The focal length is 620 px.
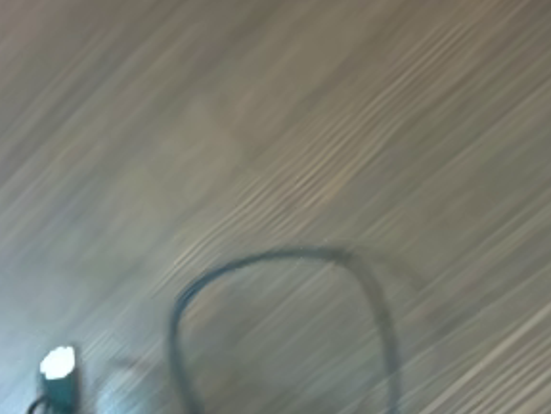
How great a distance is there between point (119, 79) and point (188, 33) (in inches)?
2.01

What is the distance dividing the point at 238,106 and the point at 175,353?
149mm

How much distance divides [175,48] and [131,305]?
0.507 ft

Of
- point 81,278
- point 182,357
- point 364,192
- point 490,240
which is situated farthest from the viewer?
point 81,278

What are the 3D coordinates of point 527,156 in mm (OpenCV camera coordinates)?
(132, -27, 315)

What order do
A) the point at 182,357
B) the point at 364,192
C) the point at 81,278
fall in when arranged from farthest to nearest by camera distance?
the point at 81,278 > the point at 182,357 > the point at 364,192

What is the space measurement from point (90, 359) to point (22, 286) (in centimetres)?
6.5

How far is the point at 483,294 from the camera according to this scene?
31.7cm

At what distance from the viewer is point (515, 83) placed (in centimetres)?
31.9

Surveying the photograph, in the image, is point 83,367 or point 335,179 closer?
point 335,179

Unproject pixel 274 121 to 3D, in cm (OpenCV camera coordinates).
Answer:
(0.1, -4.8, 36.0)

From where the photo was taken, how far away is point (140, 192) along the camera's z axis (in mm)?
384

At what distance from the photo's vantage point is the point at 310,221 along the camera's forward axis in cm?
35.0

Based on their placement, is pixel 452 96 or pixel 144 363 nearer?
pixel 452 96

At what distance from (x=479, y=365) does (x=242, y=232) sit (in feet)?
0.496

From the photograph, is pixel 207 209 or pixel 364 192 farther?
pixel 207 209

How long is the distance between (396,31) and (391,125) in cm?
5.2

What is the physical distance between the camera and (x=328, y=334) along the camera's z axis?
34.3 centimetres

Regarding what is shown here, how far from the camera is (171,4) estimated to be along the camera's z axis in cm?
38.5

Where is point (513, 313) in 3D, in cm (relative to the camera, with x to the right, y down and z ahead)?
(12.6, 5.6, 31.2)

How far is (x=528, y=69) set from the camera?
317 millimetres

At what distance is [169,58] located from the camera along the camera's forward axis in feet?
1.257

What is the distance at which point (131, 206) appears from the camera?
0.385 m
